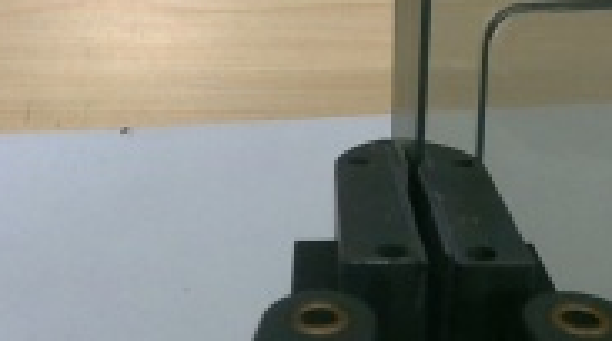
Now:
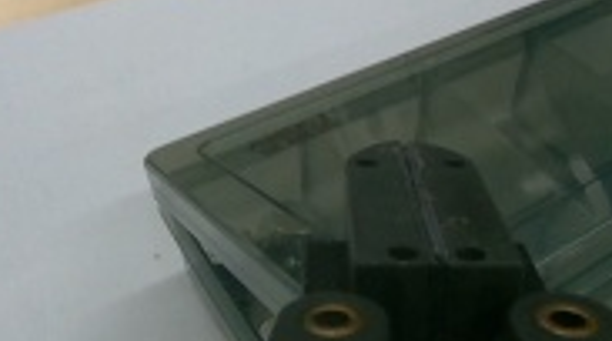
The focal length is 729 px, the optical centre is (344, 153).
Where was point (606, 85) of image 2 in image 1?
out of view
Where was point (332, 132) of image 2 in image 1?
out of view
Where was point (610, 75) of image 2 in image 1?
out of view
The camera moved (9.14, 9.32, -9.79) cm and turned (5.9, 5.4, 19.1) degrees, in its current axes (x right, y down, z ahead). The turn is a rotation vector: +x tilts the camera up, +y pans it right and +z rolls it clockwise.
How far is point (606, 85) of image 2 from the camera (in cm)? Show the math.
Match in image 1: out of view, so can't triangulate
Depth by eye ≈ 23.4 cm
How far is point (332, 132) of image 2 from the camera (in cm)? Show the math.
Match in image 1: out of view, so can't triangulate
Depth by eye ≈ 22.7 cm
